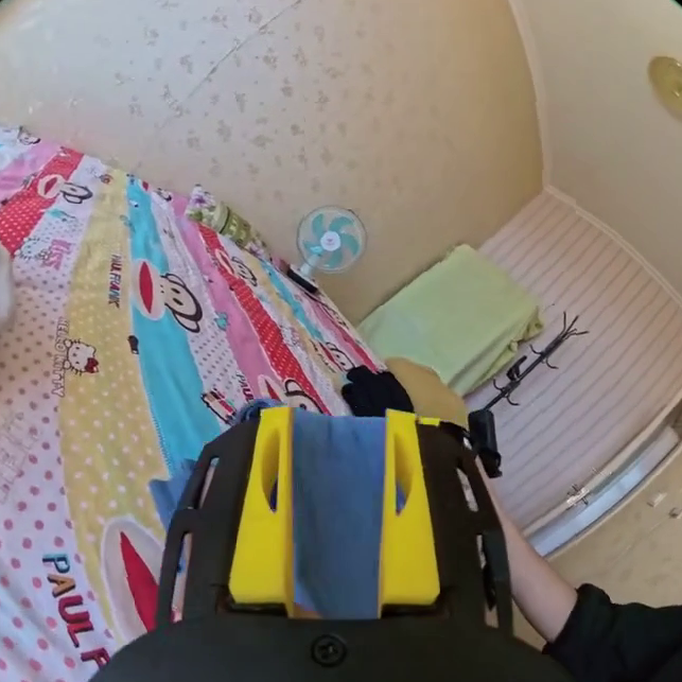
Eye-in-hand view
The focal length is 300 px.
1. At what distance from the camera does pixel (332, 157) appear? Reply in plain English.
1.62 metres.
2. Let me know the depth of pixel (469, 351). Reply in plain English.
The depth is 2.22 metres.
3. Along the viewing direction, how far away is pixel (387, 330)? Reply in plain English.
It's roughly 2.51 metres from the lens.
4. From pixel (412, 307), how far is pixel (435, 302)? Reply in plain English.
Just about 0.20 metres.
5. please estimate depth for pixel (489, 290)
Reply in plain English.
The camera is 2.35 metres from pixel (489, 290).
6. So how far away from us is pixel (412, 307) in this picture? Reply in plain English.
Close to 2.51 metres.
